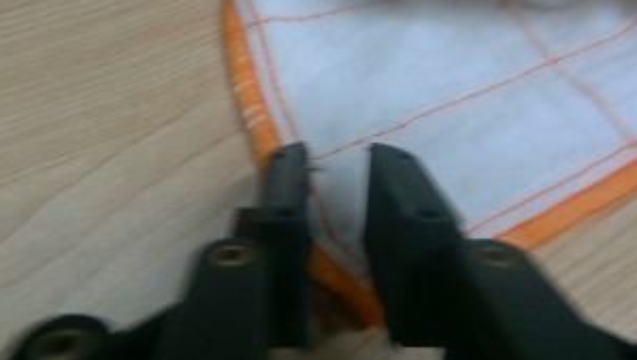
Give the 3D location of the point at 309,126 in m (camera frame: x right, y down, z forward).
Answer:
(-0.002, -0.013, 0.114)

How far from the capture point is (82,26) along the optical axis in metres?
0.139

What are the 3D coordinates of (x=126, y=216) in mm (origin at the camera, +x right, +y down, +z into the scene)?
(-48, 9, 113)

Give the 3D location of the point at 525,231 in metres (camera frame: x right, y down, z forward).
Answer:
(0.051, 0.013, 0.118)

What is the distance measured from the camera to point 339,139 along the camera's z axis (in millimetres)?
112

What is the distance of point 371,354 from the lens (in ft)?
0.336

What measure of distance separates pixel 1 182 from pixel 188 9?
2.96 inches

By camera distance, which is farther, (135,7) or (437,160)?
(135,7)

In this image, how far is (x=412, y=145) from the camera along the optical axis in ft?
0.370

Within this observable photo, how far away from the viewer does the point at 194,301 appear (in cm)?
6.1

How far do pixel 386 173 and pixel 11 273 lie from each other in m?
0.089

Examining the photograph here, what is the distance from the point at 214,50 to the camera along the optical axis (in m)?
0.138

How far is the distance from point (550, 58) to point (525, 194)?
0.043 m

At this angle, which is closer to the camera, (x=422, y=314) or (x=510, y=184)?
(x=422, y=314)

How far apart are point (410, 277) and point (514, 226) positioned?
0.179ft

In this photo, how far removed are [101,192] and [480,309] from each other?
0.094m

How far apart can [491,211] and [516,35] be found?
57 mm

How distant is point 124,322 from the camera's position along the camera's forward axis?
0.333ft

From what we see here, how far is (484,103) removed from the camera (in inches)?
5.28

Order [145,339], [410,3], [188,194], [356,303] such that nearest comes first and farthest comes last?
1. [145,339]
2. [356,303]
3. [188,194]
4. [410,3]

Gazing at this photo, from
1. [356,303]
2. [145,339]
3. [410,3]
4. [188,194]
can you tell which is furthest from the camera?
[410,3]

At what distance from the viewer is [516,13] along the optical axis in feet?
0.468

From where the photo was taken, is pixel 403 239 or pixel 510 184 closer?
pixel 403 239
